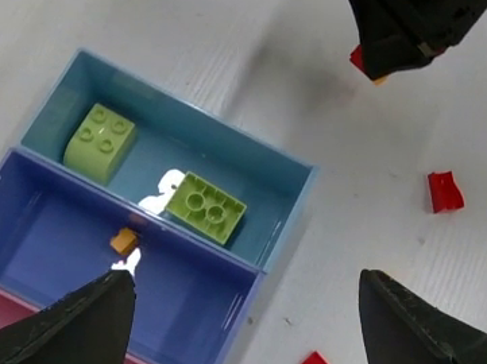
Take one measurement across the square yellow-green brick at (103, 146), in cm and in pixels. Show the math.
Actual span ~ 3.6 cm
Endpoints: (75, 130), (123, 158)
Span in the image = sqrt((123 - 75)**2 + (158 - 130)**2) = 56 px
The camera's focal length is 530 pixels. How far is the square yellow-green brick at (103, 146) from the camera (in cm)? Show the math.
Distance = focal length * actual span / span in the image = 530 * 3.6 / 56 = 34.1 cm
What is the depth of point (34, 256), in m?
0.360
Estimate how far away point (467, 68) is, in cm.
43.7
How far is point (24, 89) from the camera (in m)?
0.387
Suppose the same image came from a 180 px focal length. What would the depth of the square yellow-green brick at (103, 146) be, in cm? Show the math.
Distance = focal length * actual span / span in the image = 180 * 3.6 / 56 = 11.6 cm
